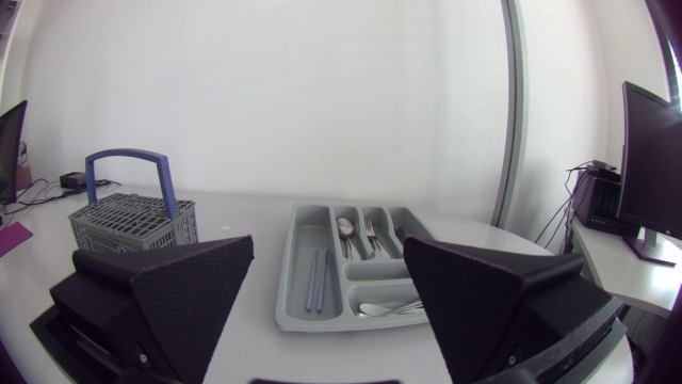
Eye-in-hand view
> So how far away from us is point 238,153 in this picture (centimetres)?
Roughly 78.7 cm.
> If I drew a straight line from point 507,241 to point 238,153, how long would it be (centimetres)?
Roughly 87.4 cm.
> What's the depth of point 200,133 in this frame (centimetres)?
Roughly 76.7 cm.
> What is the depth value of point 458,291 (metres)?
Roughly 0.062 m.
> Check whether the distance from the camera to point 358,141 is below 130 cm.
Yes.
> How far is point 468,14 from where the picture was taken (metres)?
Roughly 0.670 m.
